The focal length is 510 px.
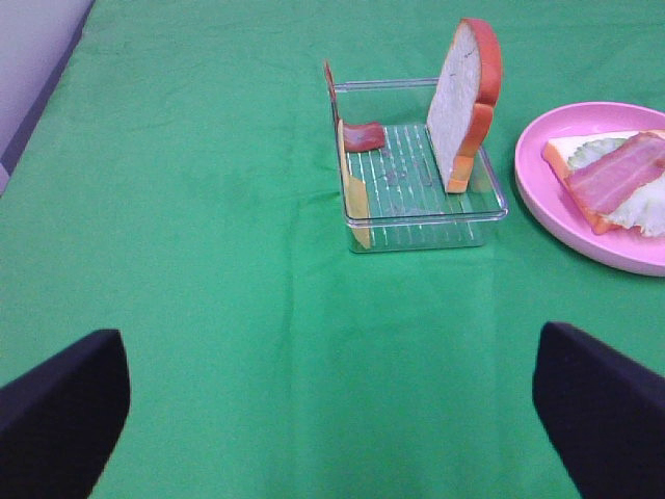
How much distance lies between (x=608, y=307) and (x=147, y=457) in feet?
1.180

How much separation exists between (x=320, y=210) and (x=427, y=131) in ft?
0.524

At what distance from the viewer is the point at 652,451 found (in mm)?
83

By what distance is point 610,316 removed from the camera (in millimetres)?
407

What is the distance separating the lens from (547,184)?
0.492 metres

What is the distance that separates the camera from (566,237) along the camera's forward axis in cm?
43.6

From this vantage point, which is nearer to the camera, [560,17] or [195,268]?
[195,268]

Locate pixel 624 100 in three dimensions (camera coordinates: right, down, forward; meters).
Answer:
(0.334, -0.143, 0.588)

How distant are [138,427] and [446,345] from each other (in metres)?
0.226

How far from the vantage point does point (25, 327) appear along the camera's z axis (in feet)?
1.308

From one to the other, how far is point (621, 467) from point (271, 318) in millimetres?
330

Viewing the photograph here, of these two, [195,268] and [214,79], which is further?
[214,79]

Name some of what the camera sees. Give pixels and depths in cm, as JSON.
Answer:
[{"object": "pale wall strip", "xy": [31, 73], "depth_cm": 60.3}]

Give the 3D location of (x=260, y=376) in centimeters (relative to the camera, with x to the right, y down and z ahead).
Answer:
(-5.1, 10.9, 37.3)

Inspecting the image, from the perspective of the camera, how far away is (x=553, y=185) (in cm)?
49.2

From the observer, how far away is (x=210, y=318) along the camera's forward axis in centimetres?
40.4

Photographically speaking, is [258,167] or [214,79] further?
[214,79]

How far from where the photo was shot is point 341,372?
376 mm
